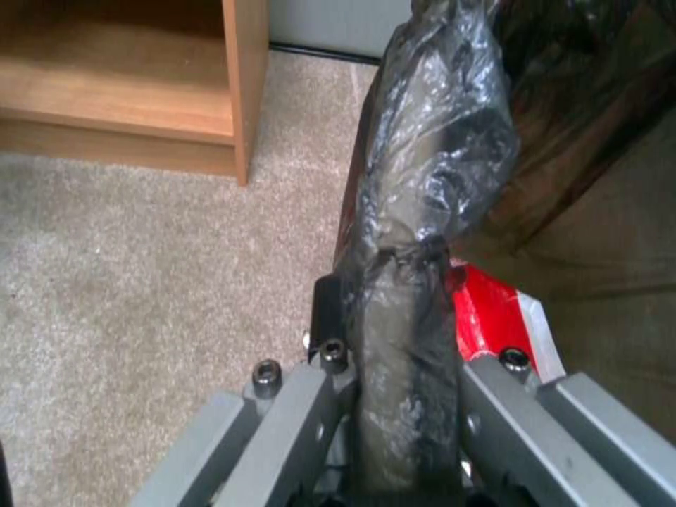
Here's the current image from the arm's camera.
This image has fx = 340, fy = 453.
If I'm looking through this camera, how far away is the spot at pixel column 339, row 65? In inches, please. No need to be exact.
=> approximately 28 in
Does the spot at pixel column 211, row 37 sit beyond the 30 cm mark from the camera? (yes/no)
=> yes
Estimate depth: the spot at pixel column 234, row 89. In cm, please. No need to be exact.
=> approximately 43 cm
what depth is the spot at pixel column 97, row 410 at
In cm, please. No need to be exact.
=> approximately 36 cm
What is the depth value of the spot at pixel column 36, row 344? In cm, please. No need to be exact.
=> approximately 38 cm
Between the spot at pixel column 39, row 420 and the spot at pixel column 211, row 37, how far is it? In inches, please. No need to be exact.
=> approximately 19 in
